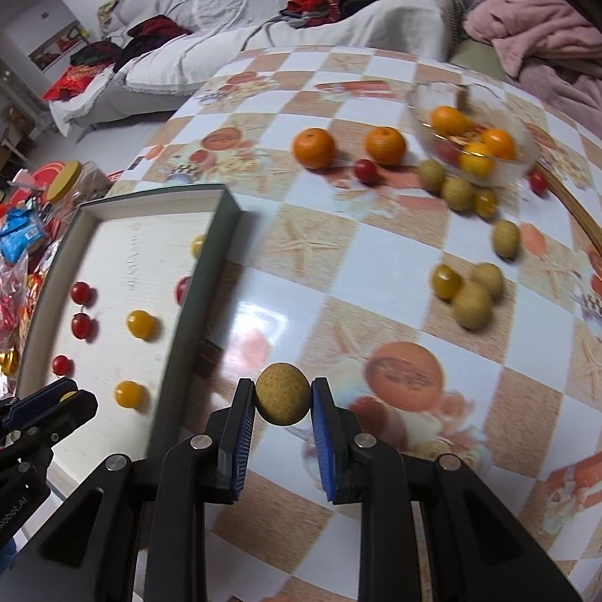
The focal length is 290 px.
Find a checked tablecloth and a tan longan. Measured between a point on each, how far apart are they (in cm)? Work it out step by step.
Checked tablecloth: pixel (497, 417), depth ≈ 13.5 cm
Tan longan: pixel (282, 394), depth ≈ 10.8 cm
Offset in the image plane ≈ 14.2 cm
Depth offset = 13.5 − 10.8 = 2.7 cm
Distance = √(offset in the image plane² + depth offset²) = √(14.2² + 2.7²) = 14.5 cm
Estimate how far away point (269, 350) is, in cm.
18.7
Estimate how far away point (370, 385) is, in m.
0.165
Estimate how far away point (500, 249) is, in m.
0.155
